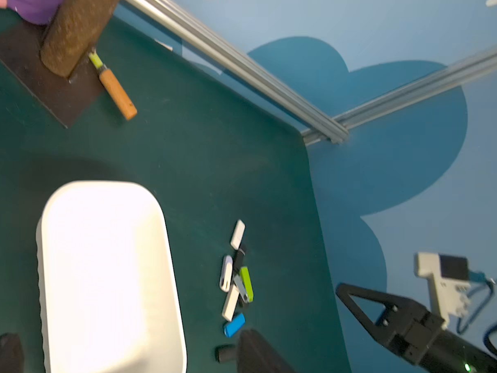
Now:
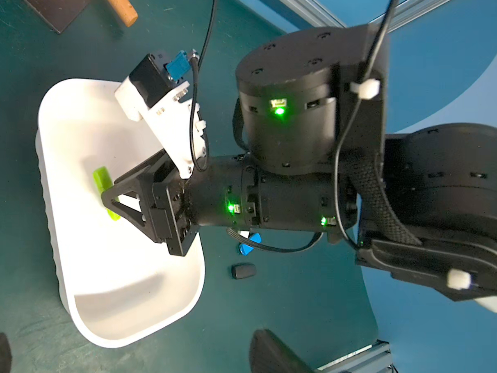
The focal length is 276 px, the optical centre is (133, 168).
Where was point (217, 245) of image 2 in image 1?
[202, 325]
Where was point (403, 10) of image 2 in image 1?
[374, 105]
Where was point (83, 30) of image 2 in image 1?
[87, 124]
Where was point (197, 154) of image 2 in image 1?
moved
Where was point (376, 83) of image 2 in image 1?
moved
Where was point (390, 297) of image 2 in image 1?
out of view
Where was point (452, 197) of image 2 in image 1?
moved
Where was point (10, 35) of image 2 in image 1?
[22, 132]
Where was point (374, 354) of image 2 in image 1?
out of view
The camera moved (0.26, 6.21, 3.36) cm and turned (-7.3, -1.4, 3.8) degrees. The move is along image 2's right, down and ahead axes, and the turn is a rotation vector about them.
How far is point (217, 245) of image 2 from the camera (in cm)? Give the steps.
In image 1: (202, 325)
Lens distortion: small, but non-square pixels can throw off triangulation
Depth: about 41.4 cm
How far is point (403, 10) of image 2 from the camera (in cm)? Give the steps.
In image 1: (374, 105)
Lens distortion: small, but non-square pixels can throw off triangulation
Depth: about 66.2 cm
